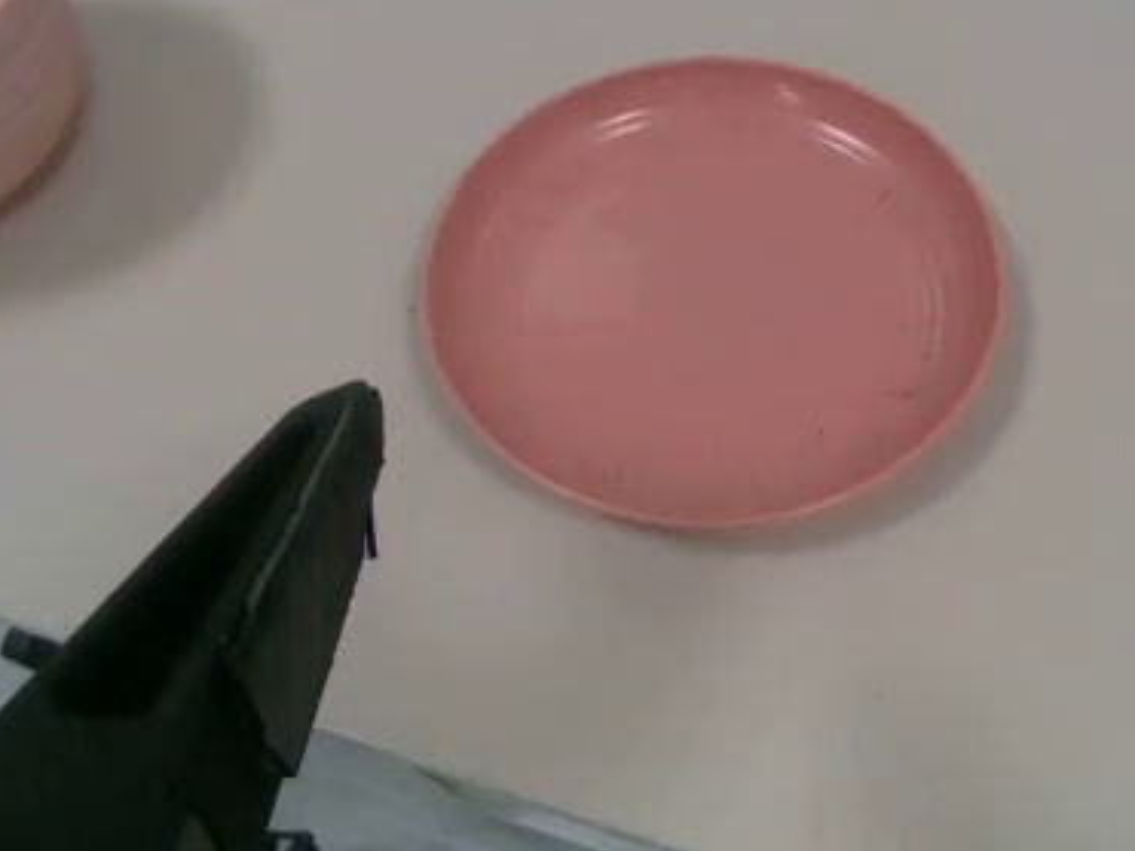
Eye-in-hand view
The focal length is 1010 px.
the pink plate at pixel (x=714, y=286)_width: 0.184 metres.
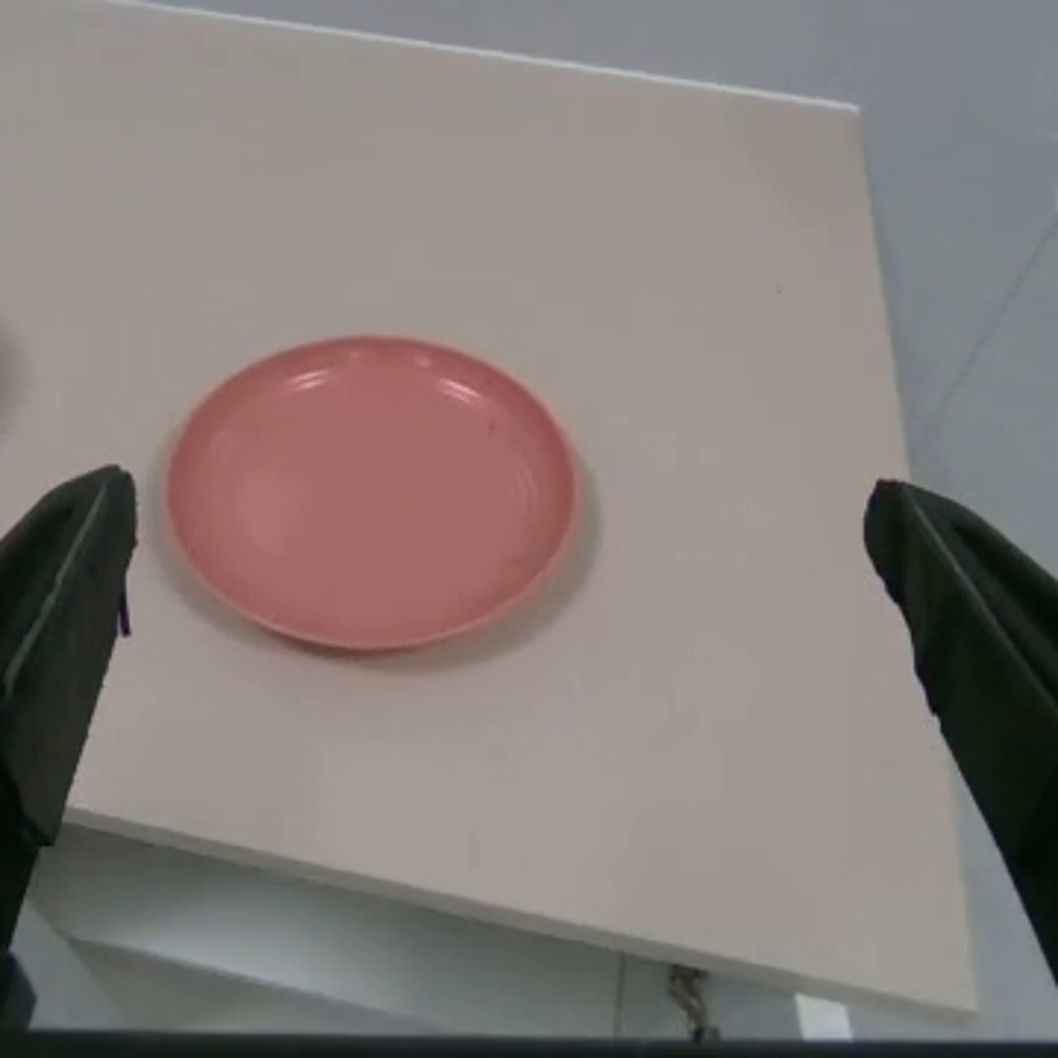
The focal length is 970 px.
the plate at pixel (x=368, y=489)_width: 0.182 metres.
